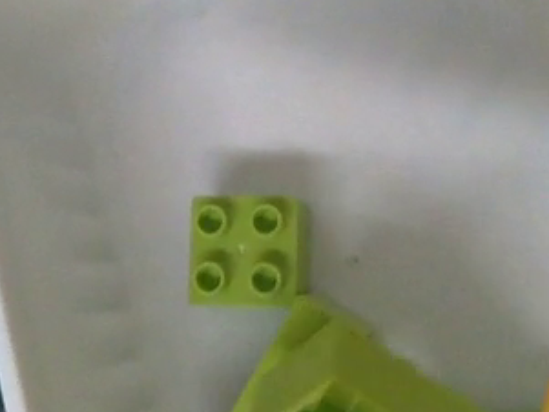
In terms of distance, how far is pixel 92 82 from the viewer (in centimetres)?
23.2

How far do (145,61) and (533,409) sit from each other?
0.158 m

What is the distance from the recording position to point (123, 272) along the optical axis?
0.738ft

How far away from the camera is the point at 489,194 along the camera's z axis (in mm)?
209

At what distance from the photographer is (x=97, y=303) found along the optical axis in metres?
0.209

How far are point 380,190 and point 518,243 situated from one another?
0.042 m

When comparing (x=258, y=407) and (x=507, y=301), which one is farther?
(x=507, y=301)

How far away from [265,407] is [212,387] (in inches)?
2.25

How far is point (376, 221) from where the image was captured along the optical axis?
0.707 feet

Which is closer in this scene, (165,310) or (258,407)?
(258,407)

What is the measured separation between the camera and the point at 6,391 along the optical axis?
0.546 feet

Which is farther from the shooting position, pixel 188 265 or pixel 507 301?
pixel 188 265

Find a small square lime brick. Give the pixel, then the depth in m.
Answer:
(245, 248), 0.203 m

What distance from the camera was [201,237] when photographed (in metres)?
0.206

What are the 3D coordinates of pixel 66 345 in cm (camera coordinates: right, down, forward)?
(-5.5, 3.6, 18.8)

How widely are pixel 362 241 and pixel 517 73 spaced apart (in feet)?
0.221

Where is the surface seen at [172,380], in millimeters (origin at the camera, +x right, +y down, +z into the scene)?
(-31, 53, 221)

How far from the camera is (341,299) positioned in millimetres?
215
